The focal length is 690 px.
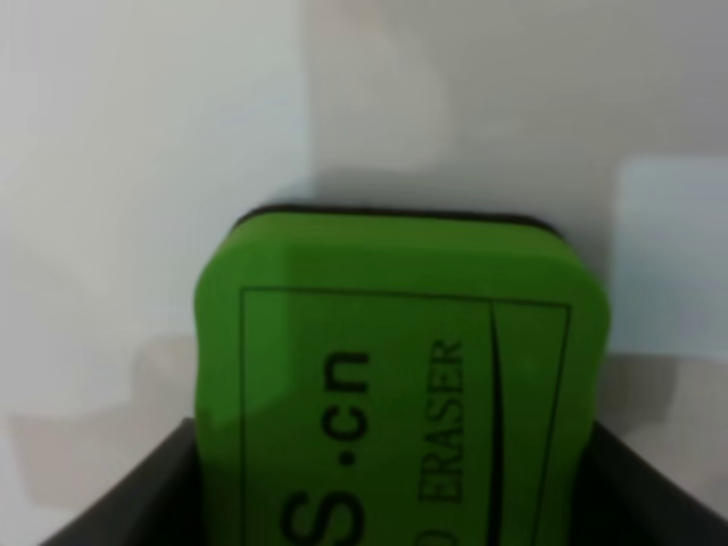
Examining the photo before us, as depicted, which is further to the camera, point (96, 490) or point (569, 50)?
point (96, 490)

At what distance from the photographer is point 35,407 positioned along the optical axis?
135mm

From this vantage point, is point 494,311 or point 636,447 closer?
point 494,311

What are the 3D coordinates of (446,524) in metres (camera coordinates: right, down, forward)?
(0.012, 0.037, 0.102)

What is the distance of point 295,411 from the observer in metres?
0.10

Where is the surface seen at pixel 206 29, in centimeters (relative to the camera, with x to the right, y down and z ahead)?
(-2.3, -3.5, 10.1)

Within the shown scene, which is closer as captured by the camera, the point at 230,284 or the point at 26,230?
the point at 230,284

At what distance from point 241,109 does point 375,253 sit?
0.109 ft

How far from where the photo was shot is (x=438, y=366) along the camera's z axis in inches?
3.75

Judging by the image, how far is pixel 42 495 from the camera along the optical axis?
145 millimetres

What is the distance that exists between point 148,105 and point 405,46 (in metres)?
0.04

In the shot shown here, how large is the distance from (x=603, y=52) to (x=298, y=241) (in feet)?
0.16

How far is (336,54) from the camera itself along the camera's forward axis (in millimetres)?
100

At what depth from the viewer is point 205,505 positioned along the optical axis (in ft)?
0.33

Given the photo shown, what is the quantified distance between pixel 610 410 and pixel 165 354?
0.08 meters

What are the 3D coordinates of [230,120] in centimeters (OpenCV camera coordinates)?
(-2.1, -2.3, 10.6)

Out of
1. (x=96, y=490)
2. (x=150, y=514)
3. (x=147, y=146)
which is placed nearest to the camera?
(x=150, y=514)

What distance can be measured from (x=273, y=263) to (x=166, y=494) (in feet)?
0.11

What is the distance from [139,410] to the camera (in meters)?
0.13

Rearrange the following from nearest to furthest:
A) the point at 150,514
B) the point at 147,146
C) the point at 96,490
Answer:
the point at 150,514
the point at 147,146
the point at 96,490

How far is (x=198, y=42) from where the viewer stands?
102mm

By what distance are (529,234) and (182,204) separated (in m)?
0.06

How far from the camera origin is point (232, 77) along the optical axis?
0.10m
